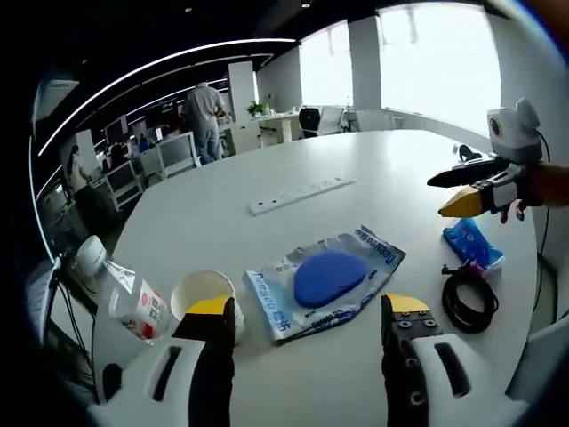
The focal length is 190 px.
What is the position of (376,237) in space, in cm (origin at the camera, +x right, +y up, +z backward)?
(12.4, -3.0, -29.3)

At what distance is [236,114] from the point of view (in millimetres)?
4570

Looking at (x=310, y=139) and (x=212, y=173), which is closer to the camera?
(x=212, y=173)

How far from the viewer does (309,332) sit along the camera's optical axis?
7.58 inches

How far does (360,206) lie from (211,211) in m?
0.36

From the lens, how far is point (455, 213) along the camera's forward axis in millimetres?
139

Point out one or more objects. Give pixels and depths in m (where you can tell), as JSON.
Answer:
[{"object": "coiled black cable", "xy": [469, 300]}, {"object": "white table", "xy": [267, 231], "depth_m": 0.360}, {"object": "paper cup", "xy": [206, 295]}, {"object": "white power strip", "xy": [301, 193], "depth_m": 0.472}]

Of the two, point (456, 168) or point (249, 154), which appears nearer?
point (456, 168)

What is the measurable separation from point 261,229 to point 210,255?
0.11 meters

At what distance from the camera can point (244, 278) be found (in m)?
0.24

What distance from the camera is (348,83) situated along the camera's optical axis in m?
2.59

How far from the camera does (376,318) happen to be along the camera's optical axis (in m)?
0.20

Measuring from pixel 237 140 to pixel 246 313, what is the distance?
3.03 meters

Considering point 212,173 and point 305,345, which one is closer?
point 305,345

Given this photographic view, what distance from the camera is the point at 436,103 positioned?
1524mm

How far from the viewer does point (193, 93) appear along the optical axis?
169.9 cm

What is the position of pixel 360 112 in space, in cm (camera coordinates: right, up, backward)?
(49.2, 88.6, -133.2)

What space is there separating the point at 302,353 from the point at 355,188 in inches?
16.10
